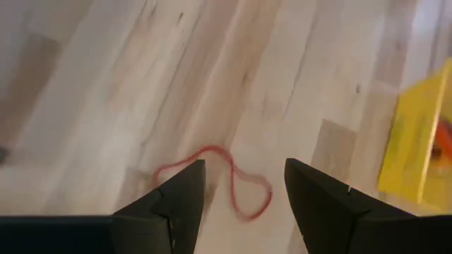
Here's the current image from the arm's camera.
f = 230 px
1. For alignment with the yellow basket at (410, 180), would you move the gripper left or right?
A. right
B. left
A.
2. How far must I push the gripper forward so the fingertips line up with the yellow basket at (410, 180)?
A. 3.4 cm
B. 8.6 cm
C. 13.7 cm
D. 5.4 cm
B.
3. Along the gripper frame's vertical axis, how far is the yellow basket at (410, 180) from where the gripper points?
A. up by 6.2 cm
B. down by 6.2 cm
B.
